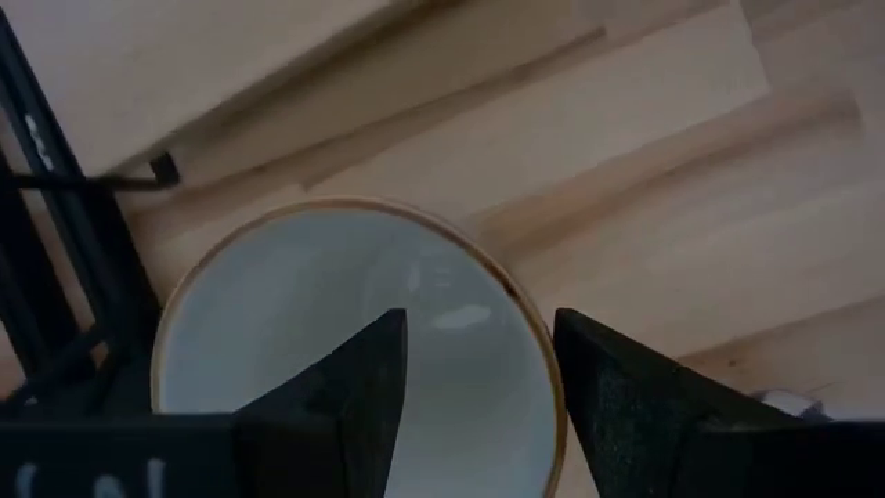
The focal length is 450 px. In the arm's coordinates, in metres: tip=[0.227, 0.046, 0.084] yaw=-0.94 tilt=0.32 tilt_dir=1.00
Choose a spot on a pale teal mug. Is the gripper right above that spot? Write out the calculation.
Pale teal mug: at (297, 305)
Where the gripper would land: (493, 283)
Gap right in the picture ≈ -0.058 m
Gap up in the picture ≈ 0.002 m
Picture right, in the arm's axes = (cos(yaw), sin(yaw)) = (cos(-0.94), sin(-0.94)) = (0.590, -0.808)
Picture up, in the arm's axes = (-sin(yaw), cos(yaw)) = (0.808, 0.590)
Move = gap right · picture right + gap up · picture up = -0.058 · (0.590, -0.808) + 0.002 · (0.808, 0.590) = (-0.033, 0.048) m
Goal = tip + move = (0.227, 0.046) + (-0.033, 0.048) = (0.194, 0.094) m
Distance to move = √((-0.033)² + 0.048²) = 0.058 m
Lined up (within 0.02 m)? 0.058 ≥ 0.02, so no
